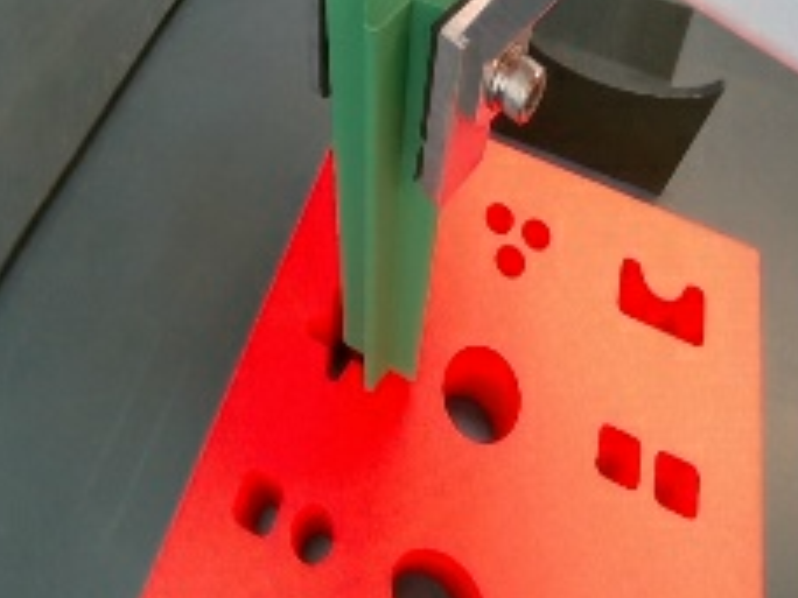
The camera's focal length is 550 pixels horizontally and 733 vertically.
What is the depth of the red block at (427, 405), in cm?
24.7
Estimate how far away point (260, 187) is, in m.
0.35
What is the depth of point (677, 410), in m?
0.24
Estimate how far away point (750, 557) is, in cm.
21.9
